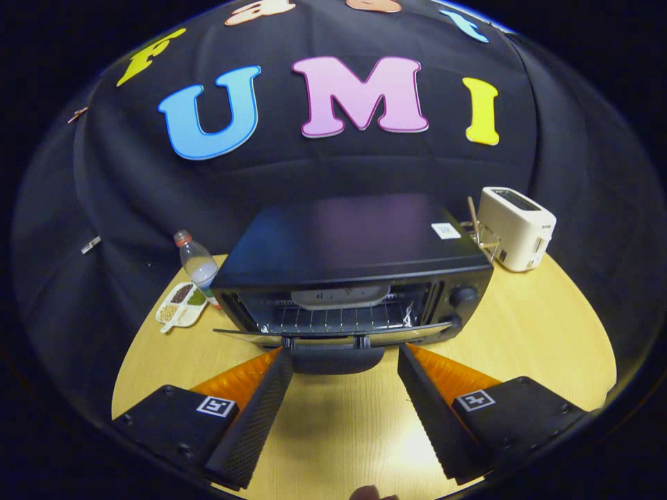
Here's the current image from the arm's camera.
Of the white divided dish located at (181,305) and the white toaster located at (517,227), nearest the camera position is the white toaster.
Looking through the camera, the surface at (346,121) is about 0.531m away.
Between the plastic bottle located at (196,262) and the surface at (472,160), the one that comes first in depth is the plastic bottle located at (196,262).
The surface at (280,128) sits 0.548m from the camera.
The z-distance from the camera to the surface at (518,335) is 0.261m.
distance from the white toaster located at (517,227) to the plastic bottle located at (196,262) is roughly 0.619m
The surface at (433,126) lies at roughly 0.526m from the camera.
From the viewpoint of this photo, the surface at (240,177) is 0.634m away.
